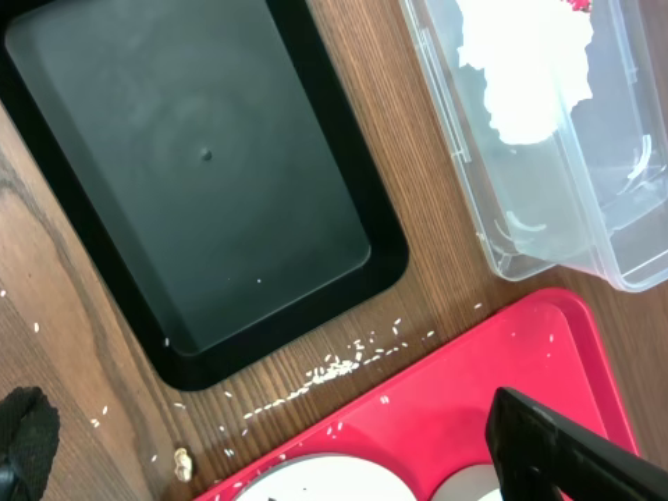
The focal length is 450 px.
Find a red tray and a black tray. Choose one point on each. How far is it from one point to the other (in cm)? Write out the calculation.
Red tray: at (412, 429), depth ≈ 37.4 cm
Black tray: at (174, 96), depth ≈ 30.2 cm
Gap across the image ≈ 31.1 cm
Depth gap = 37.4 − 30.2 = 7.2 cm
Distance = √(gap across the image² + depth gap²) = √(31.1² + 7.2²) = 31.9 cm
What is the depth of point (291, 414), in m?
0.351
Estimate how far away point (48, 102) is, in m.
0.287
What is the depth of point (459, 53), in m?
0.325
